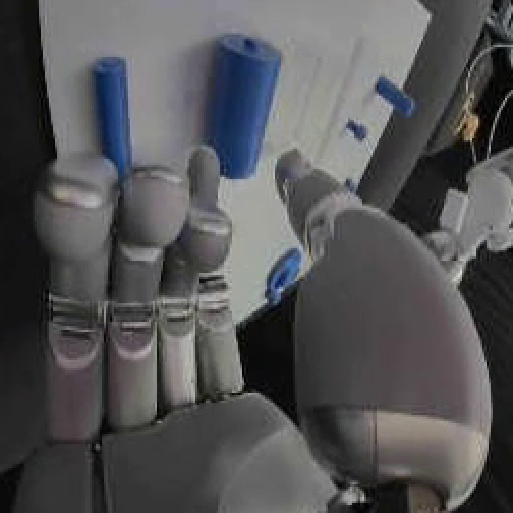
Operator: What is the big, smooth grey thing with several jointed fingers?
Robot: It is a robotic hand.
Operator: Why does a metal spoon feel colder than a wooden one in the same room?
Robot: Metal conducts heat away from your hand faster than wood does, so it feels colder.
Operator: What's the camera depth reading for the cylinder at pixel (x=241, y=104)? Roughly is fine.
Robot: About 5 inches.
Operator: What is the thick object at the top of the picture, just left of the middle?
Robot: It is a thick blue cylinder.
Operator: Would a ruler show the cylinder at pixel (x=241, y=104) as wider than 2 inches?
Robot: No.
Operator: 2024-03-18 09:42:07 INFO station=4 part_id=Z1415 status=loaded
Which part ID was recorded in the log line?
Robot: The recorded part ID was Z1415.
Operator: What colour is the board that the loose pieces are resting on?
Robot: White or light grey.
